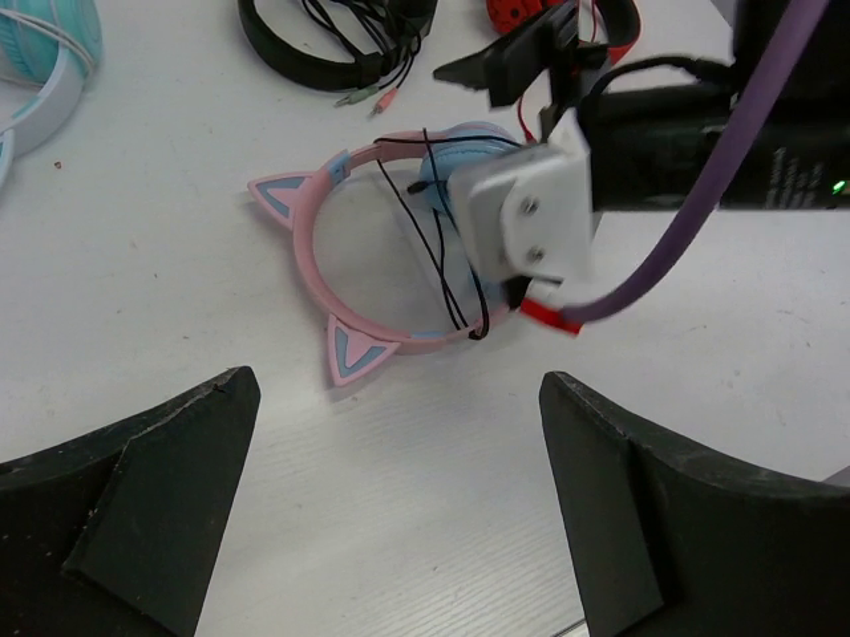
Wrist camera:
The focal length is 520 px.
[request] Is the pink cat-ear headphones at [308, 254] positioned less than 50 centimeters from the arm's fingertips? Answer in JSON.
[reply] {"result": true}
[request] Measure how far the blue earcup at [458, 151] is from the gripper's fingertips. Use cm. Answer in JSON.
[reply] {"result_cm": 29.0}
